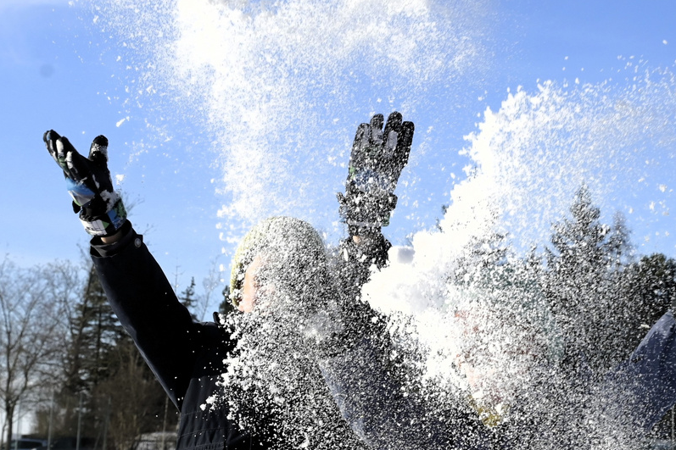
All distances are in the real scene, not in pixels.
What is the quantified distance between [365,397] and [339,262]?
0.38 meters

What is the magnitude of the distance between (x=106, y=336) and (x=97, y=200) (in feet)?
158

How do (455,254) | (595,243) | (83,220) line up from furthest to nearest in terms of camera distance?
1. (595,243)
2. (455,254)
3. (83,220)

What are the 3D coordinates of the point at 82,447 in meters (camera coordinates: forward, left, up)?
(34.22, 8.84, -7.76)

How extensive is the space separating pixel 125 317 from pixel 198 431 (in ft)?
1.09

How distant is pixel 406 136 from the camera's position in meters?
2.97

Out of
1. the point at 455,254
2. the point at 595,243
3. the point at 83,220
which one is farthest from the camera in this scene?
the point at 595,243

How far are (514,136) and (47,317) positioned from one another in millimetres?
33414

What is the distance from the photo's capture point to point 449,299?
2.68 metres

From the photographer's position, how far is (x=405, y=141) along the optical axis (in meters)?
2.96

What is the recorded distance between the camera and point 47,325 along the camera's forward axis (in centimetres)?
3456

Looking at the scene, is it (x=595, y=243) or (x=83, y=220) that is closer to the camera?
(x=83, y=220)

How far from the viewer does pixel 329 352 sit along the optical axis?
2.48 meters

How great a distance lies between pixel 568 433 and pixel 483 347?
31 cm

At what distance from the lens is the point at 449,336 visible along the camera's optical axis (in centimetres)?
262

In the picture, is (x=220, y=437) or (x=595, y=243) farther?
(x=595, y=243)

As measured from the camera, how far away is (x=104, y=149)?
7.46 feet

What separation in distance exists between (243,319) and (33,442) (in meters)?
36.9

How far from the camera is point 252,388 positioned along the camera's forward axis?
2.42 metres

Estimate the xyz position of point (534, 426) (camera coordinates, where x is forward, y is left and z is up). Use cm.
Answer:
(251, -51, -52)

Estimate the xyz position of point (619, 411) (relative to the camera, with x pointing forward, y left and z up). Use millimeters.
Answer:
(2461, -720, -477)

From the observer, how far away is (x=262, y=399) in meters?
2.43
